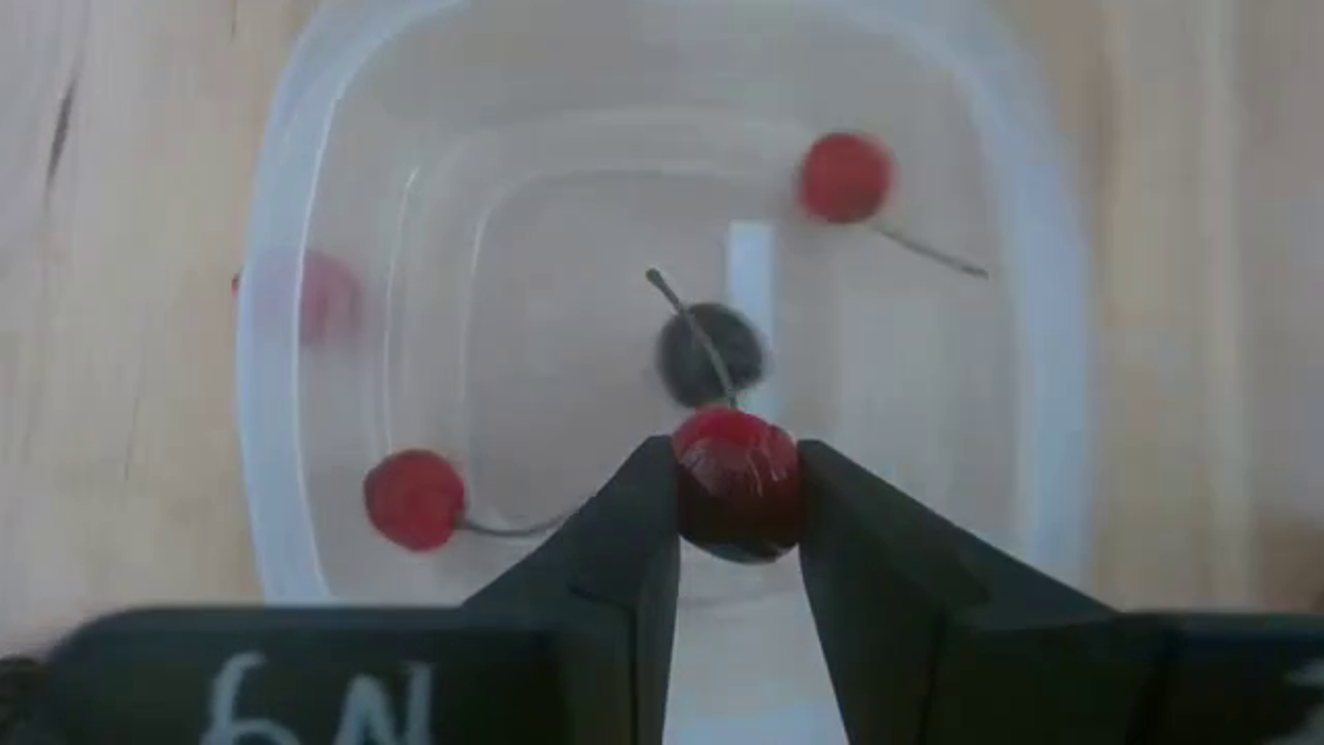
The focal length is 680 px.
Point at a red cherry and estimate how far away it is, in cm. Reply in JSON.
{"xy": [737, 458], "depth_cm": 10.2}
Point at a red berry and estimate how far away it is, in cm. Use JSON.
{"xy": [410, 485], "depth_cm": 15.2}
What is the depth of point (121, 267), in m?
0.165
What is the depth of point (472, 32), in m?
0.176
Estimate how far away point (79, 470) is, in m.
0.160
